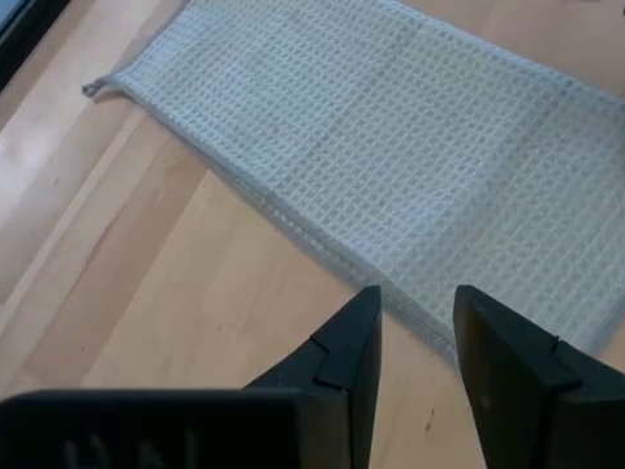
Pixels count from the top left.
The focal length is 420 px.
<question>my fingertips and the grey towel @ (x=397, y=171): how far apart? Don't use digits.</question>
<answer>one hundred sixty-four millimetres</answer>
